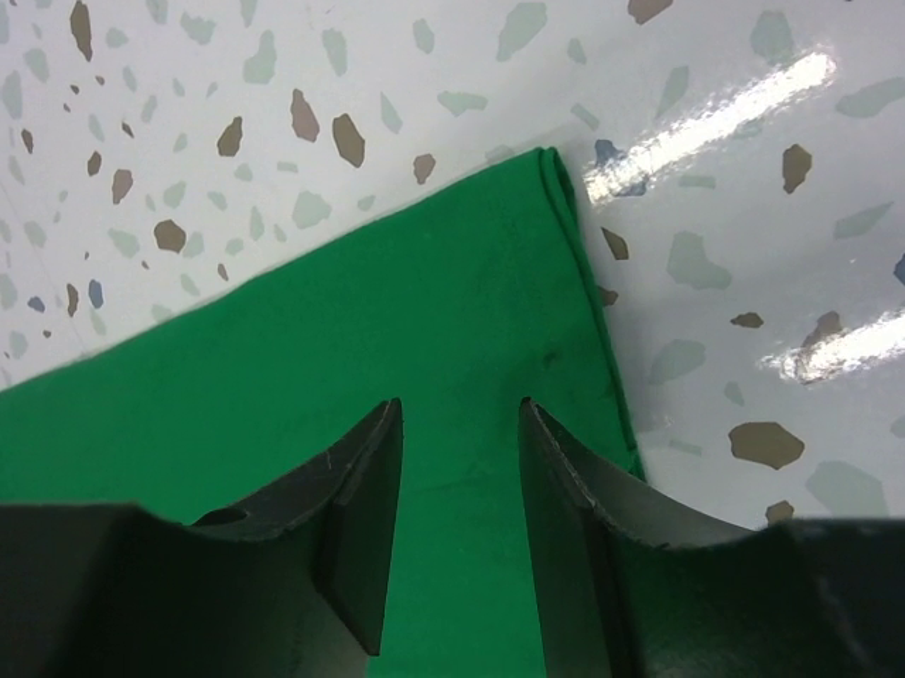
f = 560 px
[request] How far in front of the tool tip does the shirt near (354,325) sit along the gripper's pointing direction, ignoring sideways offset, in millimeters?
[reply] The remaining forward travel before the fingers are even with the shirt near (354,325) is 72 mm.
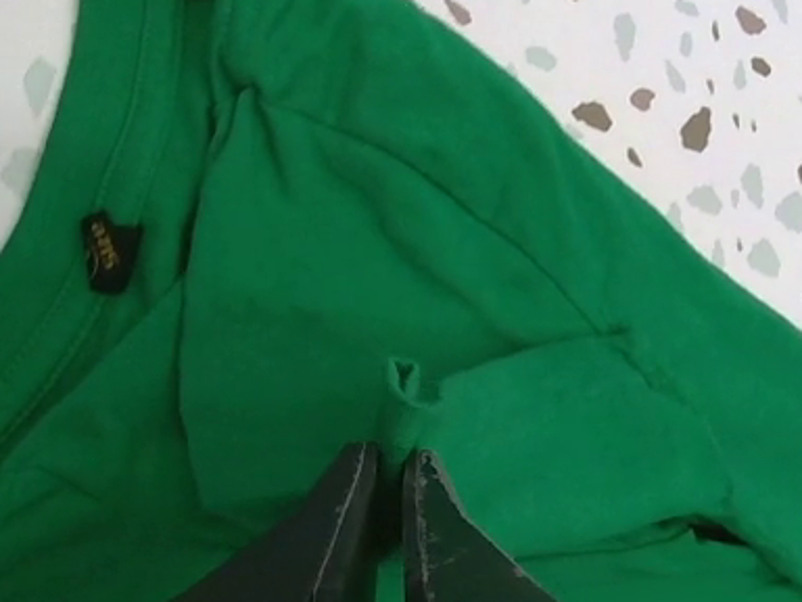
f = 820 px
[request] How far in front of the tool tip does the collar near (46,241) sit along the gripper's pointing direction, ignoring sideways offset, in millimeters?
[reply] The remaining forward travel before the fingers are even with the collar near (46,241) is 63 mm.
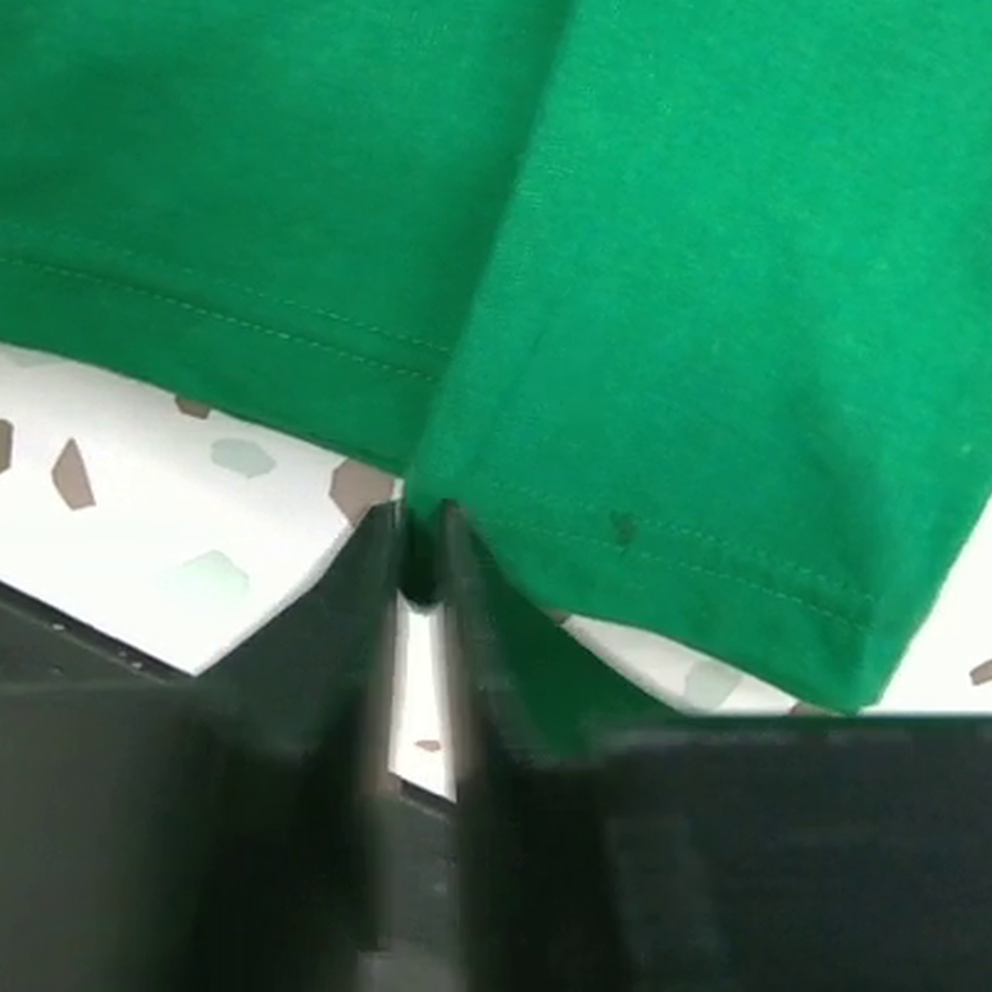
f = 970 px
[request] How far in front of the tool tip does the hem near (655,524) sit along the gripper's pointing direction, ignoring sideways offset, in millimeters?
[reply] The remaining forward travel before the fingers are even with the hem near (655,524) is 13 mm.
